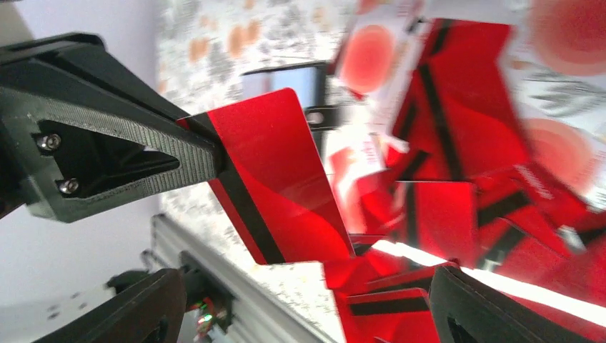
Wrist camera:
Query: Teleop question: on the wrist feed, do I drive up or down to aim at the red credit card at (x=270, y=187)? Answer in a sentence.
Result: In my own camera frame, to point at the red credit card at (x=270, y=187) I have to go up.
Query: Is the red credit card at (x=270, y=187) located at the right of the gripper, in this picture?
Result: No.
